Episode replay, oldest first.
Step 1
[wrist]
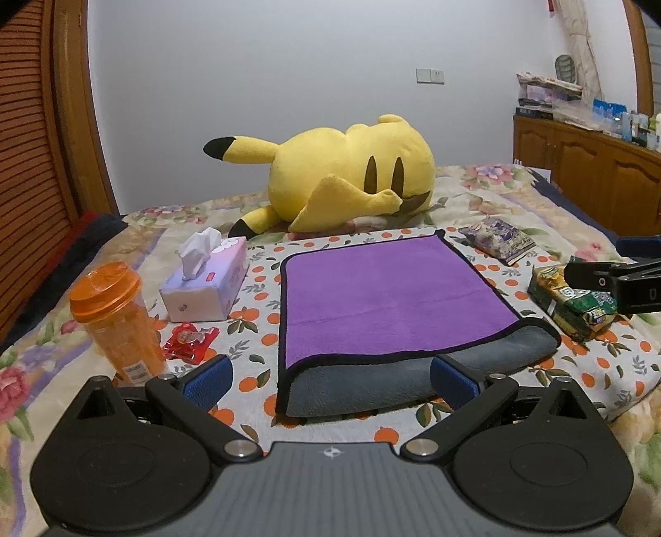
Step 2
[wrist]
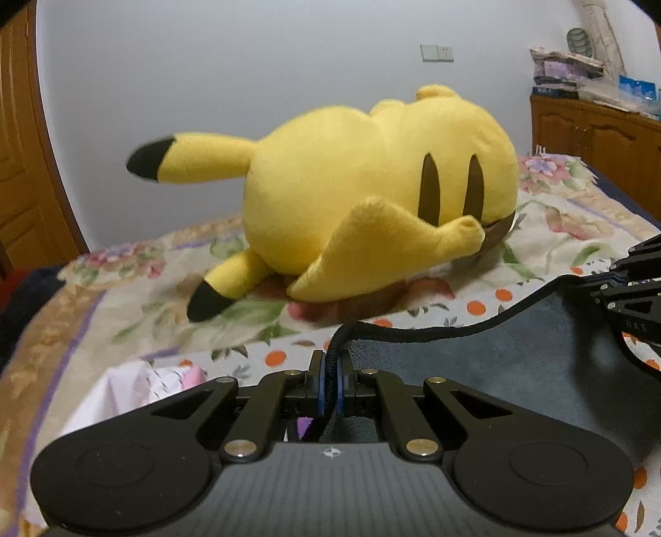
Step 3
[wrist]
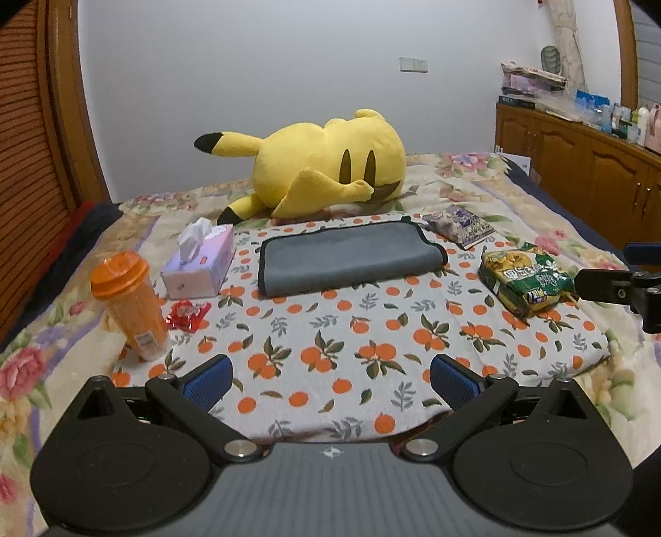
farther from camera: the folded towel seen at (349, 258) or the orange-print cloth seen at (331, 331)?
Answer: The folded towel.
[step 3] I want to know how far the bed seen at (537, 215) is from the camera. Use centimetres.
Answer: Approx. 69.5 centimeters.
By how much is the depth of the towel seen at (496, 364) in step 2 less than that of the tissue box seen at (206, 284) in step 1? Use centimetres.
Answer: 16.3 centimeters.
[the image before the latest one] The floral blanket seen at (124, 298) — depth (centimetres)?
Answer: Approx. 44.3 centimeters.
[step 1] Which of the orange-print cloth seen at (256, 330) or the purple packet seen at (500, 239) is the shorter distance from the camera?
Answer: The orange-print cloth.
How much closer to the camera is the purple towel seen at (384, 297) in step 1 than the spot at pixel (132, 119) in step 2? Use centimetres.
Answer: 64.1 centimeters.
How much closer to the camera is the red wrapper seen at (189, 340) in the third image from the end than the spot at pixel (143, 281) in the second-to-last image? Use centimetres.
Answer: 14.9 centimeters.
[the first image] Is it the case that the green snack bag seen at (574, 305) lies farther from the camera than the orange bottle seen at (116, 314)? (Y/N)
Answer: Y.
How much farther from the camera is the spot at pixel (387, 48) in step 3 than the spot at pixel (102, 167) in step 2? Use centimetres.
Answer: 21.9 centimeters.
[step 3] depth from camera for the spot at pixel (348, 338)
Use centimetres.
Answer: Approx. 38.0 centimeters.
